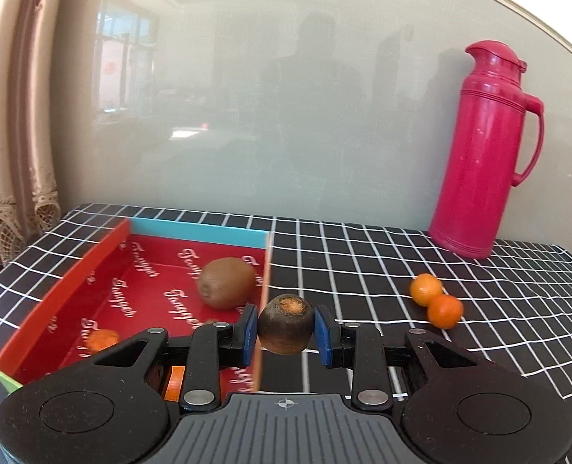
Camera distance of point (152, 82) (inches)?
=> 17.2 in.
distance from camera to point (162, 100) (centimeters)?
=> 45.2 cm.
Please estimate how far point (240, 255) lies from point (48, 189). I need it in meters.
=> 0.451 m.
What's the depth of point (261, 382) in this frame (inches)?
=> 7.9 in.
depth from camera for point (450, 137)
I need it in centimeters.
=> 47.3 cm.
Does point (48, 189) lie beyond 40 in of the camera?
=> Nope.
